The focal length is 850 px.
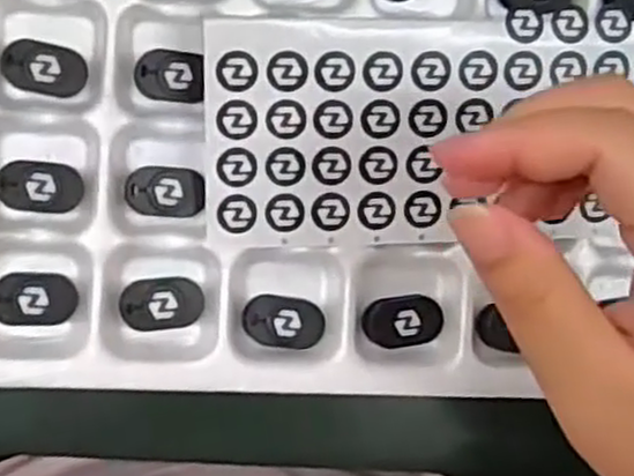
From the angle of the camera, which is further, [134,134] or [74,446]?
[74,446]

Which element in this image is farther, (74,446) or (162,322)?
(74,446)

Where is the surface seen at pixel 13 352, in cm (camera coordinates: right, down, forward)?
(-10.5, 3.9, 29.4)

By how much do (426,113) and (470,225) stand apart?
0.326ft

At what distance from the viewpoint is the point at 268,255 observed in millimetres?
306

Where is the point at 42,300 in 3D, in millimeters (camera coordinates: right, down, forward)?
(-95, 22, 294)

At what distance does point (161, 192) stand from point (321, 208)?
0.057 meters

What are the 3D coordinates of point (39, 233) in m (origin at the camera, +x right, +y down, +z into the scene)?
(-0.095, -0.002, 0.290)

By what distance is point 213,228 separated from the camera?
296mm

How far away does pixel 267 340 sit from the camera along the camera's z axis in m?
0.308

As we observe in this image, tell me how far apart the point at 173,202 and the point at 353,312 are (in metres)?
0.076

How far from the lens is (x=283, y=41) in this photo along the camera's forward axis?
0.279m

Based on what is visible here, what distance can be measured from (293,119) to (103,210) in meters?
0.073

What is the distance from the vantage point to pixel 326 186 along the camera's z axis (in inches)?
11.77

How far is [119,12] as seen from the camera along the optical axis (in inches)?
11.47

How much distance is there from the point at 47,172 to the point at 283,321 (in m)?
0.098

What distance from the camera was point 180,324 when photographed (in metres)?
0.303

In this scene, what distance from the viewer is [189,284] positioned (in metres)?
0.306

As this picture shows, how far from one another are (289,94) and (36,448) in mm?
171

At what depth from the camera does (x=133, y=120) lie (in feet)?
0.976

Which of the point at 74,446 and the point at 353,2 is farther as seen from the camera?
the point at 74,446
